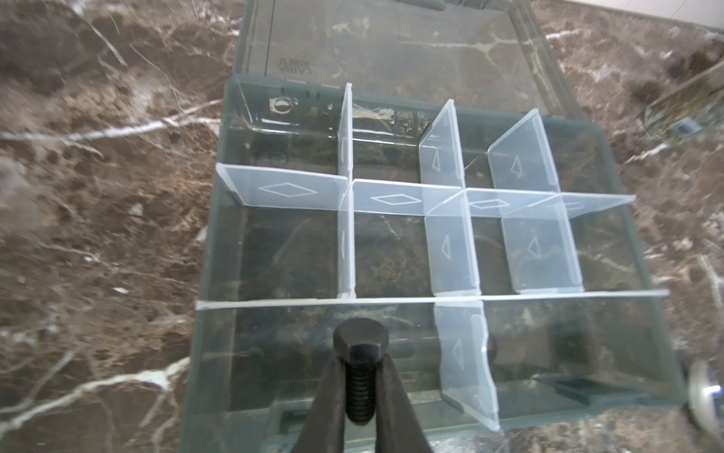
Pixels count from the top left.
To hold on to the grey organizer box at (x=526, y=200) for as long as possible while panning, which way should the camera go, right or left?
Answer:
right
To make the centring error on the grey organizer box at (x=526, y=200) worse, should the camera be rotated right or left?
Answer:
left
